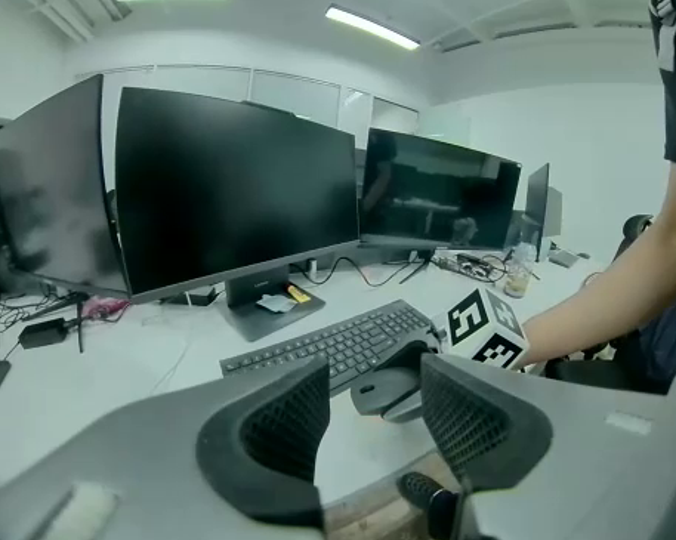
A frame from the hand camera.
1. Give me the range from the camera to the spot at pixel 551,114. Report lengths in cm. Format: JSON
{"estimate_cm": 146.5}
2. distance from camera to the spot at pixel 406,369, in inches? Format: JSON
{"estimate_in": 12.0}
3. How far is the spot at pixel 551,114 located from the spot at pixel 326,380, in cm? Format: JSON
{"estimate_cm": 329.3}
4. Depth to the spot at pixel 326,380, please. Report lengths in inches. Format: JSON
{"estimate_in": 4.4}
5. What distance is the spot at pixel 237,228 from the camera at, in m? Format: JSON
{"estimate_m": 0.398}
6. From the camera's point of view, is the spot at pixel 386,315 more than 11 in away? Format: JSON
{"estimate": true}
